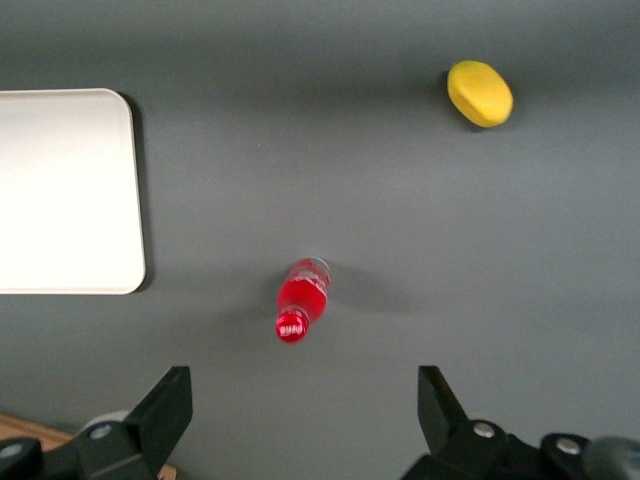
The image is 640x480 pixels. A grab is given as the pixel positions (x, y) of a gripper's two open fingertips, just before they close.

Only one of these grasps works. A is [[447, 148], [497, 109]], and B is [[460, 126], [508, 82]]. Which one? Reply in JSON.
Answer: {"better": "B", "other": "finger_hits_object"}

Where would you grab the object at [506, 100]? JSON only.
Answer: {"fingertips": [[445, 121], [508, 71]]}

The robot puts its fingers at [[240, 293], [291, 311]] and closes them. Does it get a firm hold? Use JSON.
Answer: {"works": false, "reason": "finger_hits_object"}

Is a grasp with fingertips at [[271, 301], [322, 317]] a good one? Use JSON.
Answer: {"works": true}

